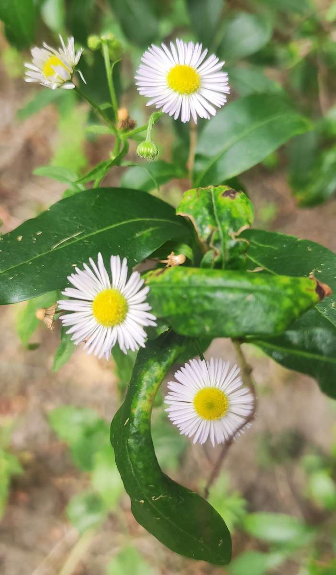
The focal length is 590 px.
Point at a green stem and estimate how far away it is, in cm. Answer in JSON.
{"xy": [111, 90], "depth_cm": 11.9}
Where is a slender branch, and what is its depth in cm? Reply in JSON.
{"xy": [246, 422], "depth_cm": 10.4}
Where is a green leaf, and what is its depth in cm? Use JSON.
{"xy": [145, 470], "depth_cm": 10.3}
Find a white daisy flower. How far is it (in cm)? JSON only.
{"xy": [106, 307], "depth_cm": 10.7}
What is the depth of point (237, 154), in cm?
14.7
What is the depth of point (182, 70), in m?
0.123
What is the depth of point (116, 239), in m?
0.116
